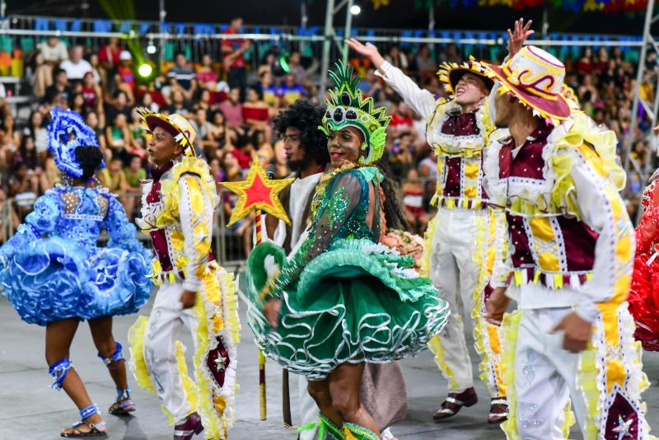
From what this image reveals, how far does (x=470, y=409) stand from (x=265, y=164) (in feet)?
24.5

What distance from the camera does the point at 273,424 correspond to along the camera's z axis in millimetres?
6738

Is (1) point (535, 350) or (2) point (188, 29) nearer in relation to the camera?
(1) point (535, 350)

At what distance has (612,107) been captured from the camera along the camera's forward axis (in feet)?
61.7

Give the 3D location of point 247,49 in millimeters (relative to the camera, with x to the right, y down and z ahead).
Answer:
(-1249, -2605, 15977)

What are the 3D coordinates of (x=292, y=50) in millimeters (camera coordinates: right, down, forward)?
(-599, -2707, 16766)

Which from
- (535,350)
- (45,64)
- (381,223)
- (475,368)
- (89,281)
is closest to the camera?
(535,350)

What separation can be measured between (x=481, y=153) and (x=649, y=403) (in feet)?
6.75

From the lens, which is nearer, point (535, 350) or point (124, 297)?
point (535, 350)

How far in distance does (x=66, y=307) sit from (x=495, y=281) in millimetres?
3155

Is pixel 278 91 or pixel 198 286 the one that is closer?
pixel 198 286

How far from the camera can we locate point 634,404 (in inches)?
171

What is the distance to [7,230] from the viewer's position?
12.9 meters

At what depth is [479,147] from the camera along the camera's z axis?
7.02 metres

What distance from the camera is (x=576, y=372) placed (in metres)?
4.29

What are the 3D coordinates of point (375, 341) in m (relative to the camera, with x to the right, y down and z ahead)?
(0.21, 0.56, 4.81)

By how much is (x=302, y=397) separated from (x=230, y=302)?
32.5 inches

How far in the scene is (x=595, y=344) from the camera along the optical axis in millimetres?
4277

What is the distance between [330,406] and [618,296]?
1567mm

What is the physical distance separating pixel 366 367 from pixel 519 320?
1295mm

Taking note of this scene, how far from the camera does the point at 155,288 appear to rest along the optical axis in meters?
13.1

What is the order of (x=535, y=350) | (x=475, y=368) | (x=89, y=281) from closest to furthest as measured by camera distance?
(x=535, y=350) → (x=89, y=281) → (x=475, y=368)

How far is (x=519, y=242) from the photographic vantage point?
446cm
